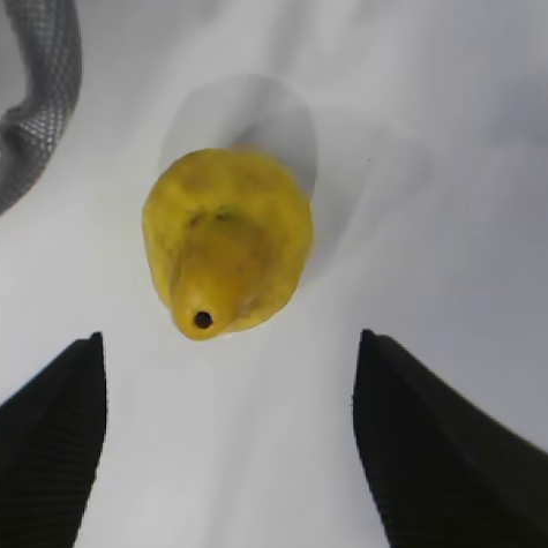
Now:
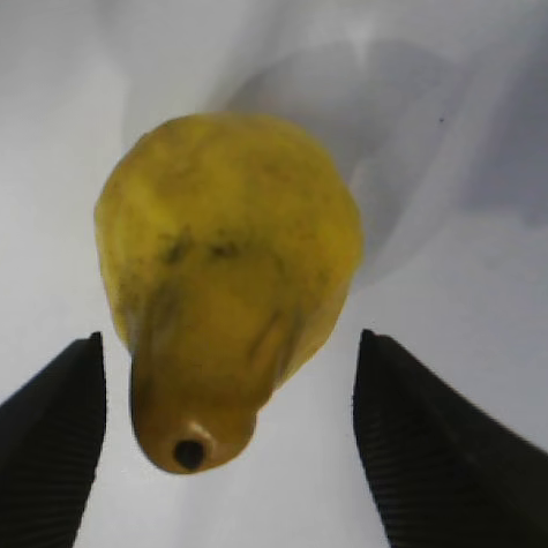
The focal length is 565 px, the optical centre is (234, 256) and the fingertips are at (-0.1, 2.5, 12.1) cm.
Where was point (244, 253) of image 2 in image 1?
[235, 218]
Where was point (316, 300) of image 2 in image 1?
[279, 252]
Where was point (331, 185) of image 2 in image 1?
[290, 187]
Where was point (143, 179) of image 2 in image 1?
[175, 182]
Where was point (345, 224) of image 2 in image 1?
[299, 210]
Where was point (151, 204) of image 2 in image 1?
[180, 195]
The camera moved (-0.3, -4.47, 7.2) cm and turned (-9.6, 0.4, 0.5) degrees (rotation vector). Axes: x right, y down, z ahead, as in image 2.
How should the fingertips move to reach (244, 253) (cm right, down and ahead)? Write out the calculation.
Match in image 1: (235, 218)
Lens distortion: small
With the camera's turn undone = (235, 218) rotated by (9.6, -0.4, -0.5) degrees = (230, 121)
Parallax in y = 121 - 253 = -132 px
Pixels from centre = 121 - 256 = -135 px
Depth = (focal length * move down - pixels from centre * move ahead) / parallax = (565 * (-4.47) - (-135) * 7.2) / (-132) = (-2525.55 - (-972)) / (-132) = -1553.55 / (-132) = 11.8 cm
Right of the camera = (x - centre x) * depth / focal length = (244 - 234) * 11.8 / 565 = 0.2 cm
Down from the camera = (y - centre y) * depth / focal length = (253 - 256) * 11.8 / 565 = -0.1 cm
Offset = (right, down, depth) - fingertips = (0.2, -0.1, 11.8) - (-0.1, 2.5, 12.1) = (0.3, -2.6, -0.3) cm
If I closed now, would that point be between the fingertips? no
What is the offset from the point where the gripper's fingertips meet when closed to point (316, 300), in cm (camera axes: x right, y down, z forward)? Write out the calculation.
Match in image 1: (279, 252)
Lens distortion: small
With the camera's turn undone = (279, 252) rotated by (9.6, -0.4, -0.5) degrees = (275, 156)
Parallax in y = 156 - 300 = -144 px
Pixels from centre = 156 - 256 = -100 px
Depth = (focal length * move down - pixels from centre * move ahead) / parallax = (565 * (-4.47) - (-100) * 7.2) / (-144) = (-2525.55 - (-720)) / (-144) = -1805.55 / (-144) = 12.5 cm
Right of the camera = (x - centre x) * depth / focal length = (316 - 234) * 12.5 / 565 = 1.8 cm
Down from the camera = (y - centre y) * depth / focal length = (300 - 256) * 12.5 / 565 = 1.0 cm
Offset = (right, down, depth) - fingertips = (1.8, 1.0, 12.5) - (-0.1, 2.5, 12.1) = (1.9, -1.5, 0.4) cm
If I closed now, would that point be between the fingertips? maybe
